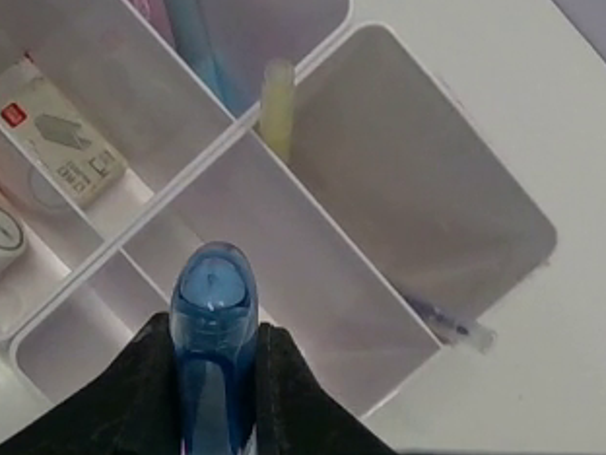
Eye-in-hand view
* **lens-to-point at (570, 195) distance (meters):** 0.42
* **Euclidean distance the point at (538, 292) to the point at (494, 32) (meters):** 0.14
* **the point at (519, 411) to the point at (570, 195) straight line (meters):** 0.12
